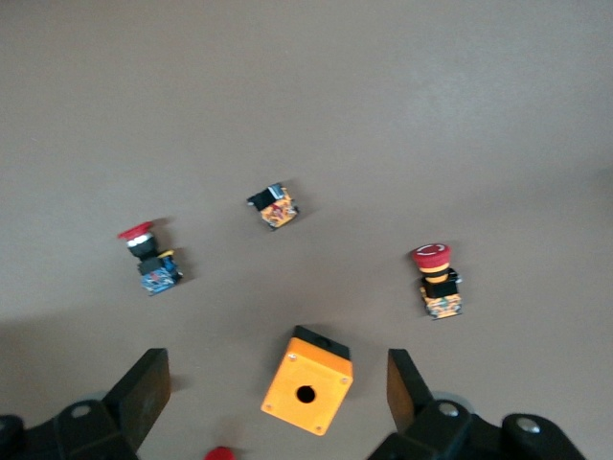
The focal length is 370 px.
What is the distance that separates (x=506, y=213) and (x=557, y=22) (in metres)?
0.186

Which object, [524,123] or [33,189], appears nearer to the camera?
[524,123]

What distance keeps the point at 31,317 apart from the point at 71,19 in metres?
0.356

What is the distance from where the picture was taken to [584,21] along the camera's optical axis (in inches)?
13.80

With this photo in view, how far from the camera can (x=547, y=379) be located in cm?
42.2

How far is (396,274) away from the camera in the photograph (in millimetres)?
414

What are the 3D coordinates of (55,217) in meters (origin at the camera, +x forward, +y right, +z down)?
(0.436, -0.301, -0.020)

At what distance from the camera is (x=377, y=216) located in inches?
15.85

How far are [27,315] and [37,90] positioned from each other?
274 mm

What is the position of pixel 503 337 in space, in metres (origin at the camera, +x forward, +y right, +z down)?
(0.417, 0.220, 0.117)

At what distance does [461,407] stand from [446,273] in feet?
0.969

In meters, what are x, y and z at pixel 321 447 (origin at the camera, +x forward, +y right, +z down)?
(0.466, 0.015, 0.269)

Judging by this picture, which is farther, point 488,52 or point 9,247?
point 9,247

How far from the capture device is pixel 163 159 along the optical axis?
411 mm

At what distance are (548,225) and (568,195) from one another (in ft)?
0.119

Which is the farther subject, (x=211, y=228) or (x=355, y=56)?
(x=211, y=228)

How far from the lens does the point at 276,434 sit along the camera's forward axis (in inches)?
18.42

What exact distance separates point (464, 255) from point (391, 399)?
0.968 feet

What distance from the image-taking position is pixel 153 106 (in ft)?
1.313

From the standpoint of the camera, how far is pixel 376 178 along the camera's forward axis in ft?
1.297

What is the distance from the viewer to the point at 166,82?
39.4cm
